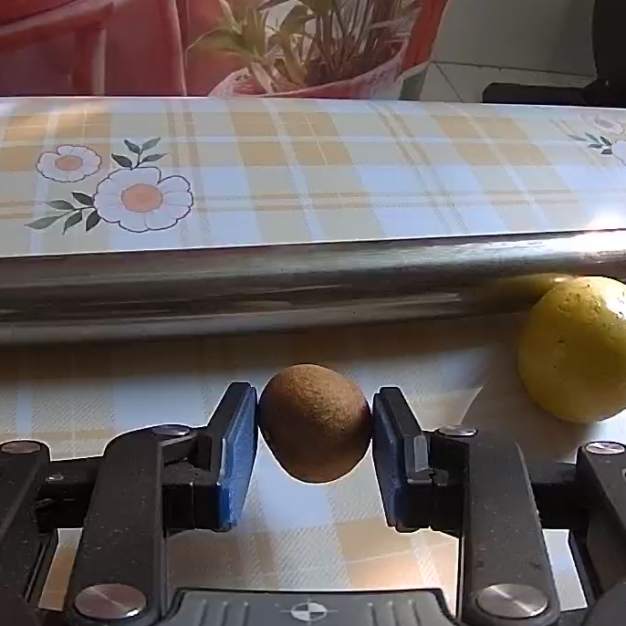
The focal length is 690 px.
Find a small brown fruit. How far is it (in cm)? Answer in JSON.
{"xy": [315, 426], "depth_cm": 14.4}
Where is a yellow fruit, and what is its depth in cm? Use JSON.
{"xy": [589, 339], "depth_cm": 19.2}
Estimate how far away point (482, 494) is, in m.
0.09
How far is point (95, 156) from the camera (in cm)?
27.7
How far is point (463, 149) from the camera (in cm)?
32.5
